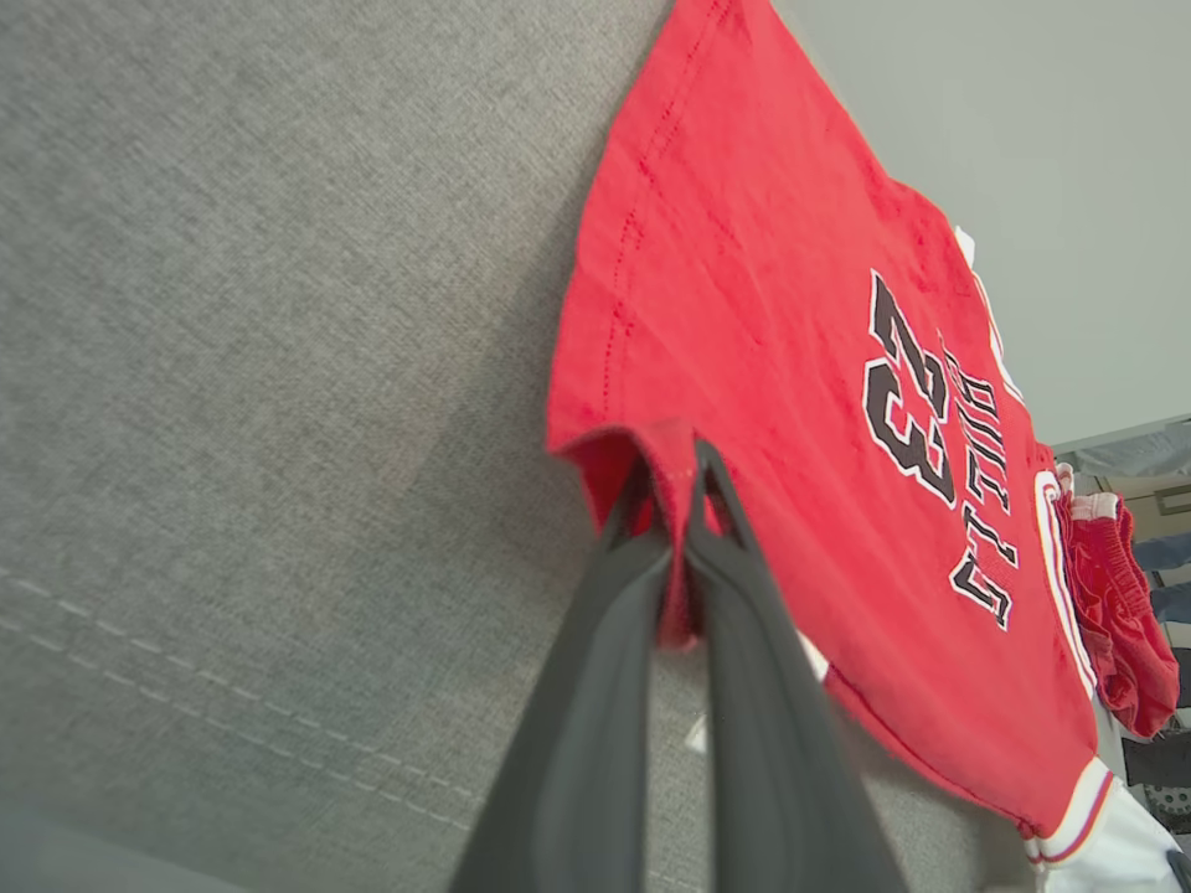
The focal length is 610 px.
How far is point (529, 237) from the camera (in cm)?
14.4
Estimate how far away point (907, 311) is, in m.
0.30
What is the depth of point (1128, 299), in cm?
70.9
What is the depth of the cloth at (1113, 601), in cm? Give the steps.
Physical size ≈ 18.3 cm
Edges: (1082, 495), (1153, 733)
Size in pixels = √((1153 − 1082)² + (733 − 495)²) = 248 px
Distance from the camera = focal length × physical size ÷ size in pixels = 610 × 18.3 ÷ 248 = 45.0 cm
